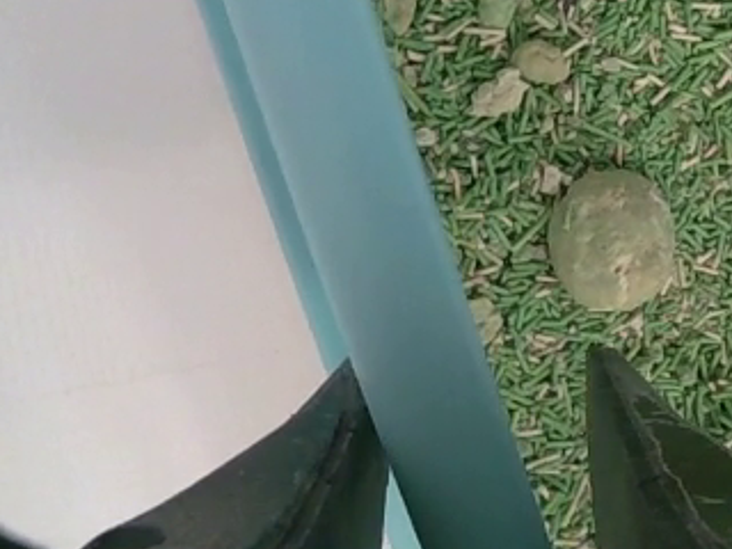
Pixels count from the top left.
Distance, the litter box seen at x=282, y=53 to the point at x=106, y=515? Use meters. 0.225 meters
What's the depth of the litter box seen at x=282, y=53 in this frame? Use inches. 3.8 inches
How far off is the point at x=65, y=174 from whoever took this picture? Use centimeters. 27.0 centimeters
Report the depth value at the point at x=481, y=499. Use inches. 4.2 inches
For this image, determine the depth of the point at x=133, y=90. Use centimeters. 26.2 centimeters
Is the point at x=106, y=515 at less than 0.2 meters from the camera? No
